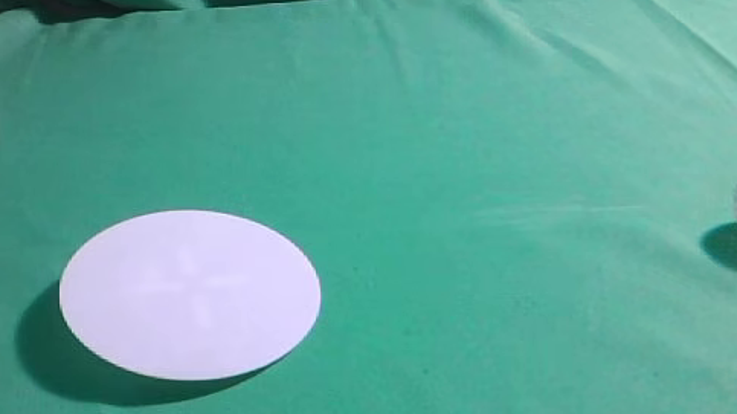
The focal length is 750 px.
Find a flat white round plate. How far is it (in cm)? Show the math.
Location: (189, 294)
Opposite edges: (60, 294), (321, 294)
Span in pixels = 321 − 60 = 261 px
Physical span ≈ 11.7 cm
Distance from the camera = focal length × physical span ÷ span in pixels = 750 × 11.7 ÷ 261 = 33.6 cm
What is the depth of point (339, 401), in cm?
29.9
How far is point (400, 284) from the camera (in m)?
0.353
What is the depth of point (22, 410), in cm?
30.3
